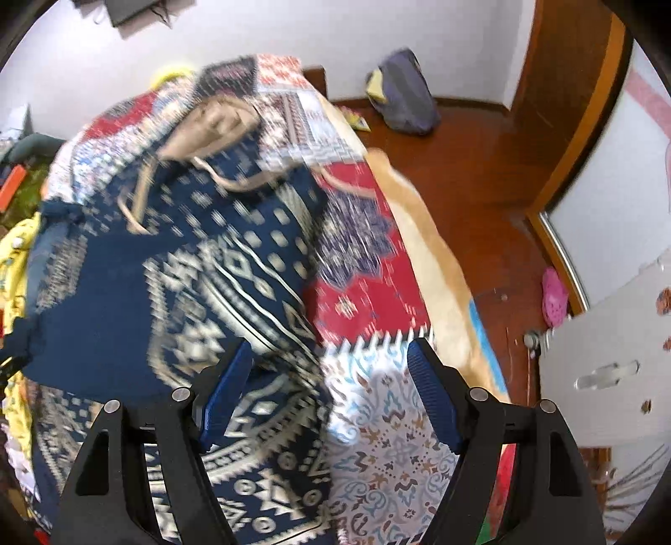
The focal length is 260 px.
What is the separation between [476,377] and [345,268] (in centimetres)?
15.0

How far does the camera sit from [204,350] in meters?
0.145

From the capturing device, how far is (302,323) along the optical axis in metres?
0.167

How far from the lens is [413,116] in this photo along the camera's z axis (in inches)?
41.49

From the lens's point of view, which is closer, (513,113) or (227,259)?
(227,259)

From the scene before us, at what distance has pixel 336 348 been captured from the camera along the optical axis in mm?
174

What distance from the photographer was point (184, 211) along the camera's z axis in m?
0.226

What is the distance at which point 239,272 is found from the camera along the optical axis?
0.541ft

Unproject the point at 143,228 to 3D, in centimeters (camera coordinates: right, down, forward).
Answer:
(-19.0, -5.1, 21.6)

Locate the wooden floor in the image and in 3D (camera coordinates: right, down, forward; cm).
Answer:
(482, 176), at (72.0, -46.5, 97.8)

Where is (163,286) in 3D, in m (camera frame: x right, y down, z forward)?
(-0.147, 0.008, 0.199)

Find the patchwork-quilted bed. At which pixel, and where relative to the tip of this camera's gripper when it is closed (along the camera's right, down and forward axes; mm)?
(369,285), offset (32, -30, 69)

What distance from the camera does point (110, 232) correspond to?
217 mm

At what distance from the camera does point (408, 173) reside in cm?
100.0

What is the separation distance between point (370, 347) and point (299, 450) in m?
0.085

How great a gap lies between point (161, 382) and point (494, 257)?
0.979 m

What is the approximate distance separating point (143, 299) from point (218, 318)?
0.110m

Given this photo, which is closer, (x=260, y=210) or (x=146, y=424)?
(x=146, y=424)

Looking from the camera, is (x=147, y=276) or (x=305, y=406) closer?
(x=305, y=406)
